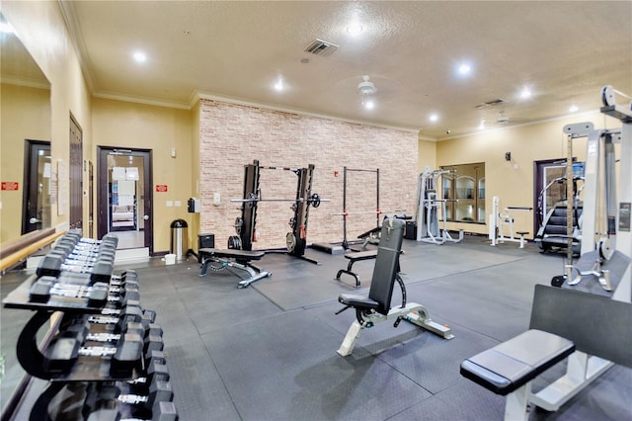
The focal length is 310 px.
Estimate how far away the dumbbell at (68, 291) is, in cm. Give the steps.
Edge pixels: (30, 289), (108, 295)
True size ~ 29.5 cm
Size in the image = sqrt((108 - 30)**2 + (295 - 289)**2) = 78 px
Depth = focal length * true size / size in the image = 310 * 29.5 / 78 = 117.2 cm
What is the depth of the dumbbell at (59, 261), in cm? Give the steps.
Edge pixels: (37, 267), (112, 268)
True size ~ 32.2 cm
Size in the image = sqrt((112 - 37)**2 + (268 - 267)**2) = 75 px
Depth = focal length * true size / size in the image = 310 * 32.2 / 75 = 133.1 cm
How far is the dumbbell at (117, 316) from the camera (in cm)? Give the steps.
Edge pixels: (88, 321), (154, 316)
True size ~ 36.4 cm
Size in the image = sqrt((154 - 88)**2 + (321 - 316)**2) = 66 px
Depth = focal length * true size / size in the image = 310 * 36.4 / 66 = 171.0 cm
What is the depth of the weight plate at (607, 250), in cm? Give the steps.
Edge pixels: (605, 237), (607, 260)
True size ~ 21.8 cm
Size in the image = sqrt((607 - 605)**2 + (260 - 237)**2) = 23 px
Depth = focal length * true size / size in the image = 310 * 21.8 / 23 = 293.8 cm
